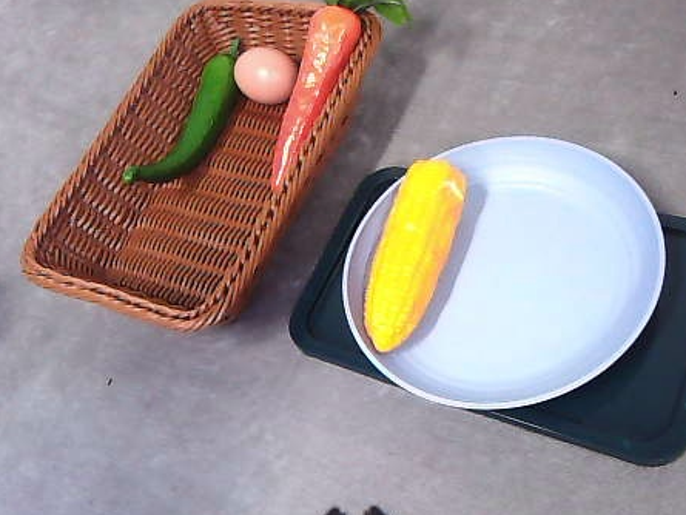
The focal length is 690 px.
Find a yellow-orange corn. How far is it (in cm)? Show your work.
Location: (420, 232)
Opposite edges: (376, 348), (445, 162)
Apparent size = √((445 - 376)² + (348 - 162)²) = 198 px
Physical size ≈ 13.1 cm
Distance from the camera = focal length · physical size / apparent size = 690 · 13.1 / 198 = 45.7 cm
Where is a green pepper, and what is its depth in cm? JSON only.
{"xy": [207, 119], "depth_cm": 56.4}
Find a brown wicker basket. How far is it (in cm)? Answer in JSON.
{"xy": [173, 255], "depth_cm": 54.3}
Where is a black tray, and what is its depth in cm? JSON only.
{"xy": [635, 415], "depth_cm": 39.8}
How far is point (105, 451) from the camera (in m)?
0.499
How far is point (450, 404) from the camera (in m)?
0.412
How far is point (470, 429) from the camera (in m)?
0.427
